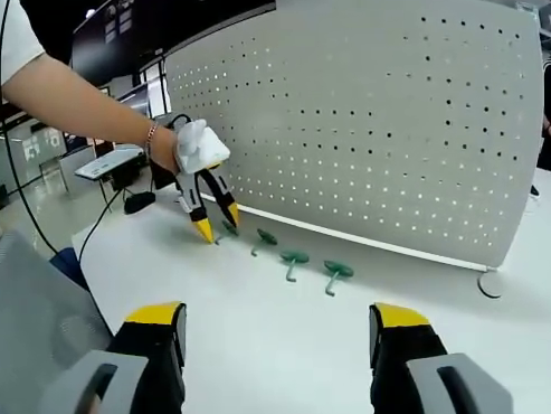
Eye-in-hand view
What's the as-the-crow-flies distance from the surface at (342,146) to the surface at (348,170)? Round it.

4 centimeters

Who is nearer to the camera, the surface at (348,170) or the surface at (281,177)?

The surface at (348,170)

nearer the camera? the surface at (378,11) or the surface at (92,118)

The surface at (378,11)

